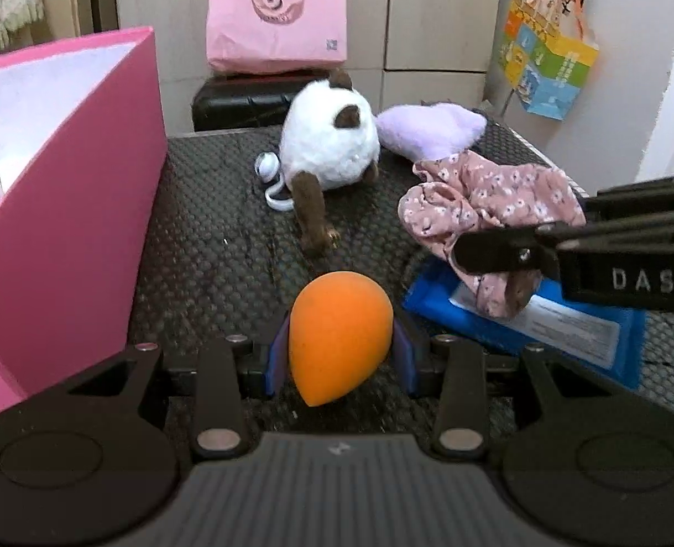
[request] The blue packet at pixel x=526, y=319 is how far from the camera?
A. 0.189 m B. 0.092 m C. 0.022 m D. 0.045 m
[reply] A
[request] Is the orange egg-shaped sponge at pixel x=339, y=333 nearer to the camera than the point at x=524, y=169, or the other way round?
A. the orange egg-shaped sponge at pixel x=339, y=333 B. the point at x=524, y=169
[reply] A
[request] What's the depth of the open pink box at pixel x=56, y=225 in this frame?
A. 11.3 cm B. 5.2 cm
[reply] A
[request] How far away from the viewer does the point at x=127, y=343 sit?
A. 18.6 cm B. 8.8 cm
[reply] A
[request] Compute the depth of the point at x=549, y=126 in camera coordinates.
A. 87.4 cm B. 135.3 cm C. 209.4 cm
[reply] A
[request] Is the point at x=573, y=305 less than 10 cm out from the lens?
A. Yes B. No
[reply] B
